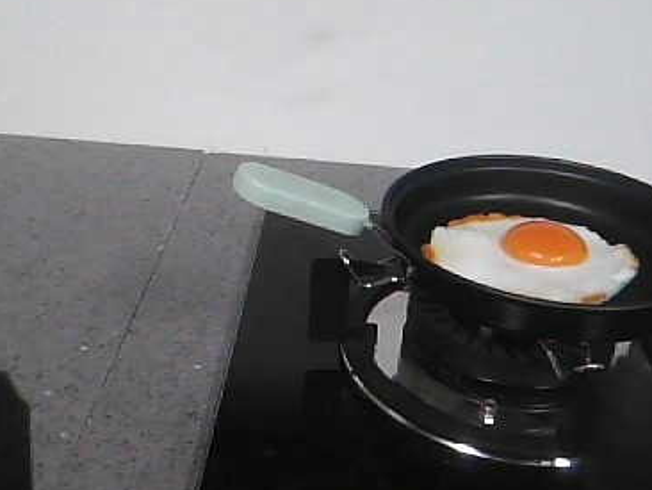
Between the surface at <77, 391> and the surface at <624, 161>, the more distant from the lens is the surface at <624, 161>.
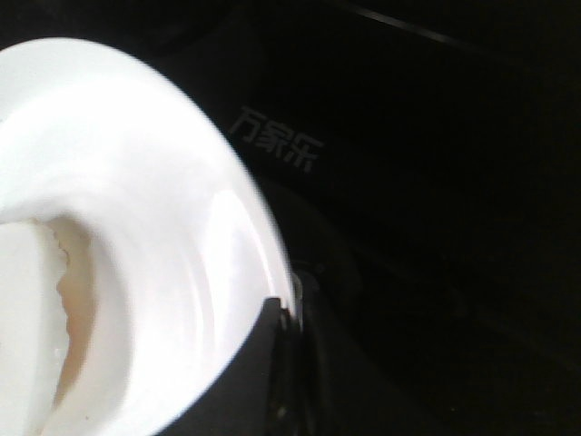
Between the surface at <172, 394> and the surface at <507, 333>, the more distant from the lens is the surface at <507, 333>.
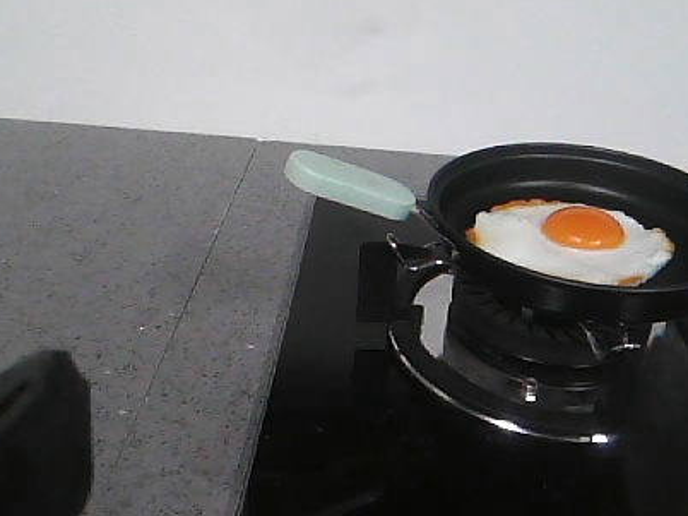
Between the surface at <493, 420> and the surface at <38, 23>, the more distant from the lens is the surface at <38, 23>.
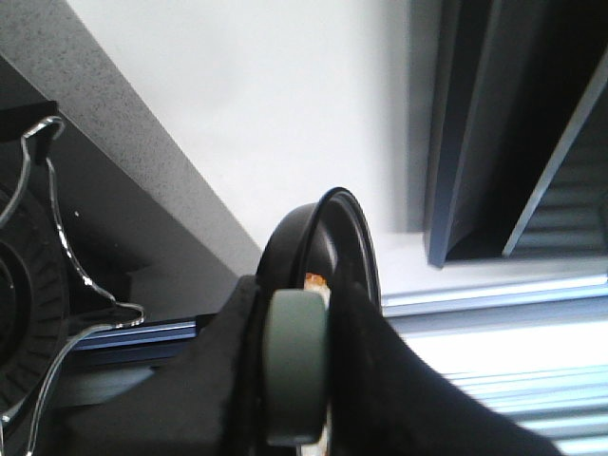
Between the surface at <355, 105> and the surface at <245, 367>, the more distant from the lens is the surface at <355, 105>.
